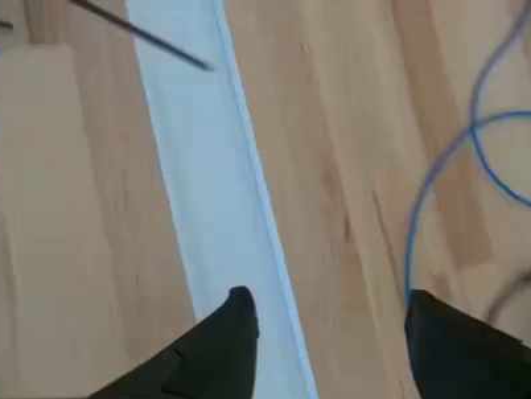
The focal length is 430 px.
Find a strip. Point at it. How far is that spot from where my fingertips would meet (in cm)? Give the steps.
Where the fingertips would meet: pixel (336, 311), depth ≈ 10.9 cm
Strip: pixel (206, 198), depth ≈ 22.8 cm
Ahead = object depth - fingertip depth = 22.8 - 10.9 = 11.9 cm
Right of the fingertips ≈ -5.8 cm
Down from the fingertips ≈ -4.0 cm
Straight-line distance = sqrt(ahead^2 + right^2 + down^2) = sqrt(11.9^2 + (-5.8)^2 + (-4.0)^2) = 13.8 cm
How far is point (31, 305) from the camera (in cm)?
20.4
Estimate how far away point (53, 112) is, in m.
0.216
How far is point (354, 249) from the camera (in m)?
0.244
